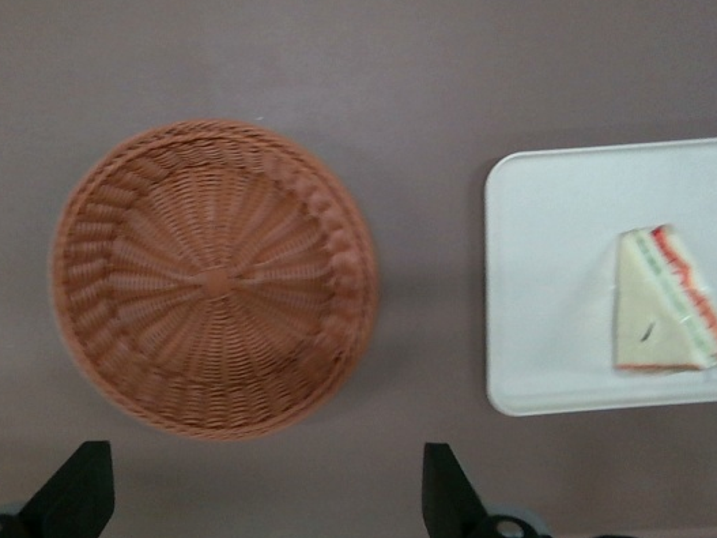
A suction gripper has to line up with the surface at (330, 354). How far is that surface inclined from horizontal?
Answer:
~54 degrees
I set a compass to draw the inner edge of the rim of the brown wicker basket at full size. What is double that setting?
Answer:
~10.8 inches
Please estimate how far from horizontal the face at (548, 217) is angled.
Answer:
~1 degree
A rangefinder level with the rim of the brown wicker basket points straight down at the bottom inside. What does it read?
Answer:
~1.8 inches
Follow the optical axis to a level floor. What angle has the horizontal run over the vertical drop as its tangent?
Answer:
~11 degrees
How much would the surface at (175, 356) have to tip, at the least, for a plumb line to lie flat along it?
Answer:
~87 degrees
